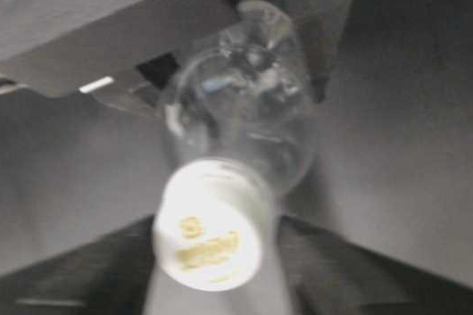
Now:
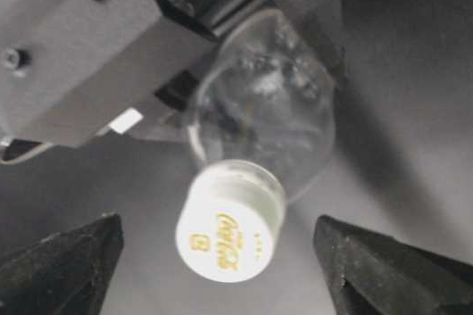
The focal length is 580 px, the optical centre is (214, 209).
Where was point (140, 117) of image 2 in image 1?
[109, 80]
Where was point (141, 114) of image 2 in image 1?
[111, 78]
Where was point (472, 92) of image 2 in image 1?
[427, 142]
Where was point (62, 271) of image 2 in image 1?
on the gripper
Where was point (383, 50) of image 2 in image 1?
[359, 79]
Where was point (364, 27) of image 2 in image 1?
[349, 51]
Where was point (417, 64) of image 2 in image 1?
[386, 102]
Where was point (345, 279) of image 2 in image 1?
on the gripper
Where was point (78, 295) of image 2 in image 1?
on the gripper
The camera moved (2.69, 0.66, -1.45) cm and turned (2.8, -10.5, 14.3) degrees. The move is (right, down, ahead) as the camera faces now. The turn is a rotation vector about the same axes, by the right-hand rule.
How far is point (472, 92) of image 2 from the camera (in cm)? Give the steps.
Same point in image 1: (427, 142)
Lens distortion: small
Without the rotation = (427, 142) rotated by (-2.8, 10.5, -14.3) degrees = (532, 97)
Parallax in x = 532 - 472 = 60 px
Pixels from centre = 532 - 214 = 318 px
Depth = (focal length * move right - pixels from centre * move ahead) / parallax = (580 * 2.69 - 318 * (-1.45)) / 60 = (1560.2 - (-461.1)) / 60 = 2021.3 / 60 = 33.7 cm
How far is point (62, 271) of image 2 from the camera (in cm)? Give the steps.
Same point in image 1: it moves with the camera, so can't triangulate
Depth by eye ≈ 11.2 cm
